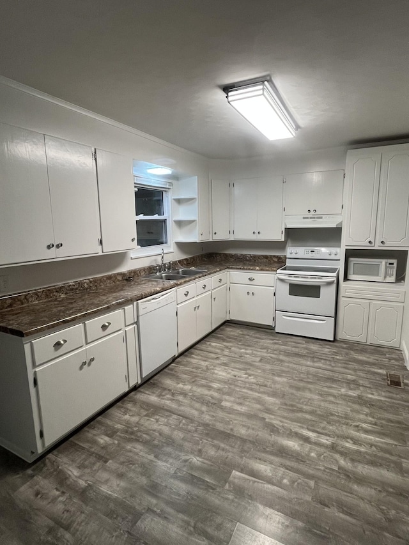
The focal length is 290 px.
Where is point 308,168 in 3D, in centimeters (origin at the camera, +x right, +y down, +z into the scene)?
(141, -142, 399)

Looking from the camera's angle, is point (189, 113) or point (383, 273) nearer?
point (189, 113)

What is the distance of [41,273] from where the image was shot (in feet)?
7.78

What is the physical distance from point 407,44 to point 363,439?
243 centimetres

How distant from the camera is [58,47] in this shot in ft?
5.09

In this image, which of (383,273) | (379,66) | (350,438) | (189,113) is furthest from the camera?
(383,273)

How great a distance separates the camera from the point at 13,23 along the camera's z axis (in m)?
1.35

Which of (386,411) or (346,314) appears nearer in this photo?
(386,411)

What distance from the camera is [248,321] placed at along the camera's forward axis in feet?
14.0

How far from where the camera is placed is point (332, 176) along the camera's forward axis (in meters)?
3.82

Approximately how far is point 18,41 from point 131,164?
4.45 feet

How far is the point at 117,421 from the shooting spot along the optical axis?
229 centimetres

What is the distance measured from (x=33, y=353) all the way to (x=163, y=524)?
1171 millimetres

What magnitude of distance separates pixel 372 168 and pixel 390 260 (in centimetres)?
109

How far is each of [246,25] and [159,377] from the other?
2.79 metres

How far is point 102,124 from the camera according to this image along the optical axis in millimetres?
2609

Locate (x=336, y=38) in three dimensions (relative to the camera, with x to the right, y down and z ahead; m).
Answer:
(0.67, -1.19, 1.49)

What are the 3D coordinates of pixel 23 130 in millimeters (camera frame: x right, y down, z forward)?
(-1188, -938, 1932)

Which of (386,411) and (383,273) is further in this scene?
(383,273)

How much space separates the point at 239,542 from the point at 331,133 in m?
3.47

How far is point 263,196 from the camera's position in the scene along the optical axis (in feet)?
13.9

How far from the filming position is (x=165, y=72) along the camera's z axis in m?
1.80

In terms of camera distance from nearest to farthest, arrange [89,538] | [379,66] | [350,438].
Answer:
[89,538]
[379,66]
[350,438]
